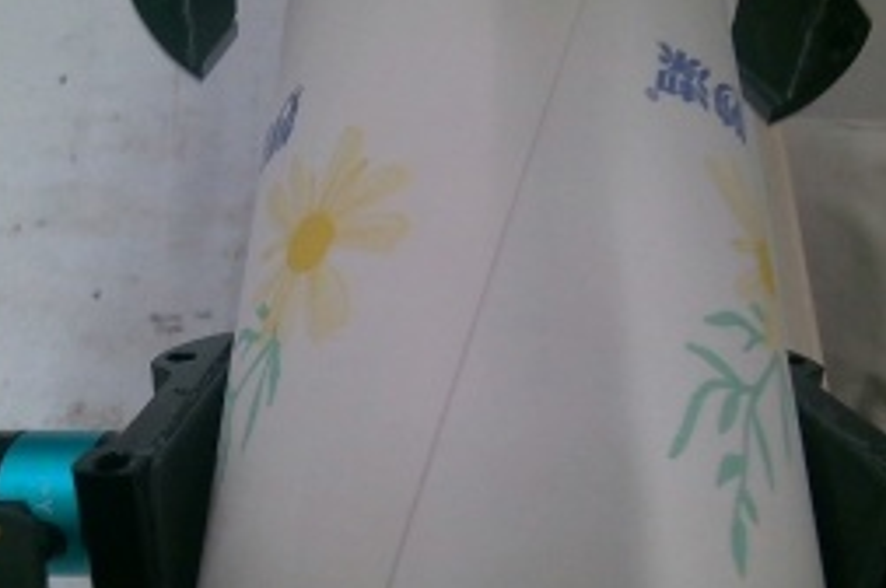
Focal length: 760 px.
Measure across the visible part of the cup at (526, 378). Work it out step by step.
Actual size ≈ 5.8 cm
Opposite edges: (229, 378), (789, 378)
Size in the image = 789 - 229 = 560 px
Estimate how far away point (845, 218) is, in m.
0.36
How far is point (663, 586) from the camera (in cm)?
6.4
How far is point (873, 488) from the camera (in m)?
0.07
